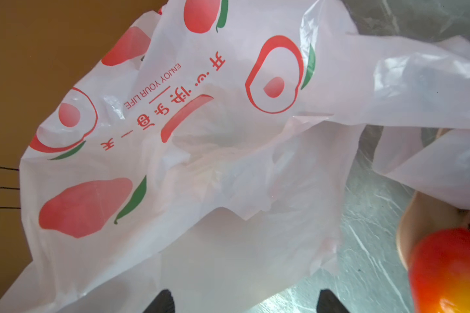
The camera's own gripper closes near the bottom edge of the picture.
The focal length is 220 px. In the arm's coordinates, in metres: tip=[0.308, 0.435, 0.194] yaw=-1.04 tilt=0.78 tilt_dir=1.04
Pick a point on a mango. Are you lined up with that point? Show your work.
Mango: at (464, 300)
Going straight down, the gripper lands at: (317, 254)
Offset right in the picture ≈ 0.095 m
Offset up in the picture ≈ -0.008 m
Picture right, in the arm's axes = (cos(yaw), sin(yaw)) = (cos(-1.04), sin(-1.04)) = (0.506, -0.862)
Picture up, in the arm's axes = (-sin(yaw), cos(yaw)) = (0.862, 0.506)
Move = offset right · picture right + offset up · picture up = 0.095 · (0.506, -0.862) + (-0.008) · (0.862, 0.506) = (0.041, -0.086) m
Target = tip + move = (0.308, 0.435) + (0.041, -0.086) = (0.349, 0.349) m
Length of the move = √(0.041² + (-0.086)²) = 0.095 m
Lined up (within 0.02 m)? 0.095 ≥ 0.02, so no
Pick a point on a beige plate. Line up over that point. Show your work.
Beige plate: at (424, 220)
Going straight down, the gripper lands at: (317, 254)
Offset right in the picture ≈ 0.091 m
Offset up in the picture ≈ 0.035 m
Picture right, in the arm's axes = (cos(yaw), sin(yaw)) = (cos(-1.04), sin(-1.04)) = (0.506, -0.862)
Picture up, in the arm's axes = (-sin(yaw), cos(yaw)) = (0.862, 0.506)
Move = offset right · picture right + offset up · picture up = 0.091 · (0.506, -0.862) + 0.035 · (0.862, 0.506) = (0.076, -0.061) m
Target = tip + move = (0.308, 0.435) + (0.076, -0.061) = (0.384, 0.374) m
Length of the move = √(0.076² + (-0.061)²) = 0.097 m
Already lined up (within 0.02 m)? 0.097 ≥ 0.02, so no
